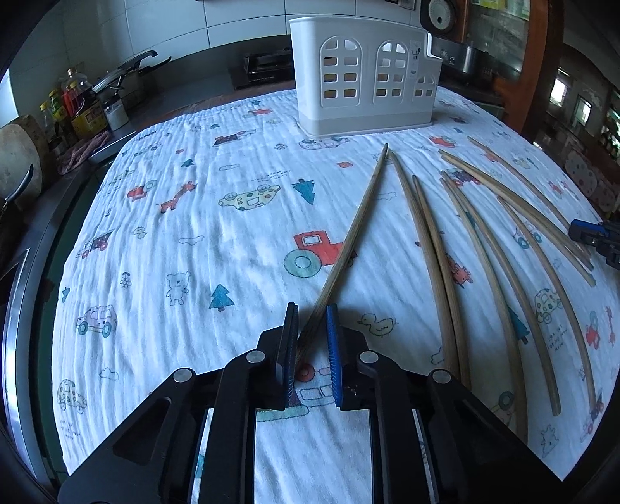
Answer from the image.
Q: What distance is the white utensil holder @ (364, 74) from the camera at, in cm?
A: The depth is 20.1 cm.
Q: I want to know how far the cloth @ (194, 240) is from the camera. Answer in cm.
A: Estimated at 16.6 cm.
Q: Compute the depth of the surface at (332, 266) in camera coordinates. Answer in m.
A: Its depth is about 0.148 m.
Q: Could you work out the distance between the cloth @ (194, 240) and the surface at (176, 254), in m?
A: Estimated: 0.017 m.
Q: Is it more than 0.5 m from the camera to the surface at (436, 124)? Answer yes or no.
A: No.
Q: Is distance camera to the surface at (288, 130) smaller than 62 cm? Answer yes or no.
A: Yes.
